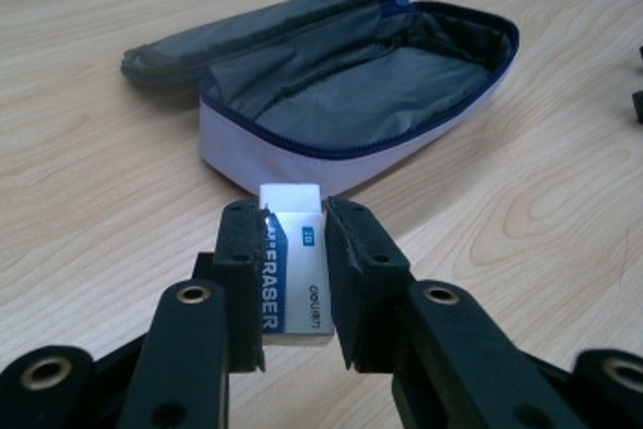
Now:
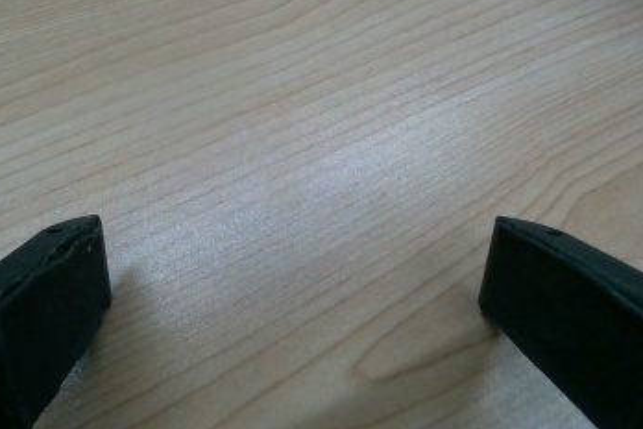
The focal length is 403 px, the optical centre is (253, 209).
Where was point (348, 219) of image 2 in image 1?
out of view
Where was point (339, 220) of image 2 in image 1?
out of view
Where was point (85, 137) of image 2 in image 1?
out of view
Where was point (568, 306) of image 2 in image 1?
on the gripper
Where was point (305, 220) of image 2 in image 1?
out of view
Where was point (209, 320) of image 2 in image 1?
out of view
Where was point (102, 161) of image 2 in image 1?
out of view
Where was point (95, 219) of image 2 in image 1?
on the gripper
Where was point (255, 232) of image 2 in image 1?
out of view
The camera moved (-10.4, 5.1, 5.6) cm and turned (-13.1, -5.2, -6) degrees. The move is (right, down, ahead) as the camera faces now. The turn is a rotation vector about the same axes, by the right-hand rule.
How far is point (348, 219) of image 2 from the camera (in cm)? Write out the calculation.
In image 1: out of view, so can't triangulate
Estimated depth ≈ 10.9 cm
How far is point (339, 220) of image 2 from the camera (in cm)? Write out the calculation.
In image 1: out of view, so can't triangulate
Estimated depth ≈ 10.8 cm
